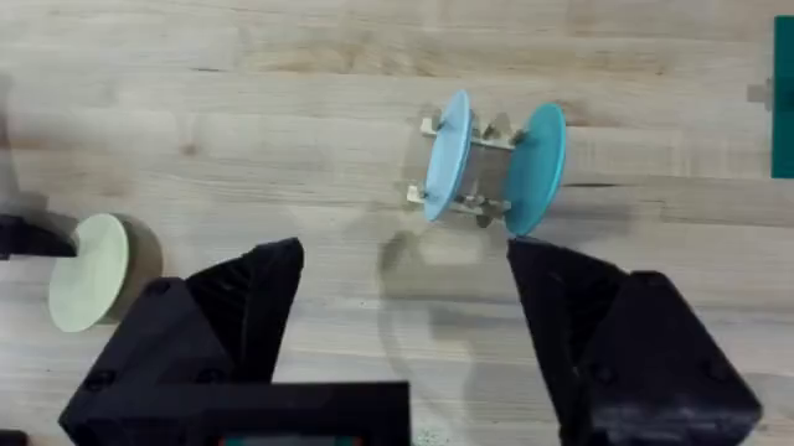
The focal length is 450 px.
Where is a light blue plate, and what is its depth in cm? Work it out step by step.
Location: (453, 140)
Opposite edges: (433, 219), (465, 93)
Size in the image = √((465 − 433)² + (219 − 93)²) = 130 px
Actual size ≈ 10.5 cm
Distance = focal length × actual size / size in the image = 450 × 10.5 / 130 = 36.3 cm
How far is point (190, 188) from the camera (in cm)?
46.5
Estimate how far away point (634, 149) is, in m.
0.448
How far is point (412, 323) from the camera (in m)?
0.450
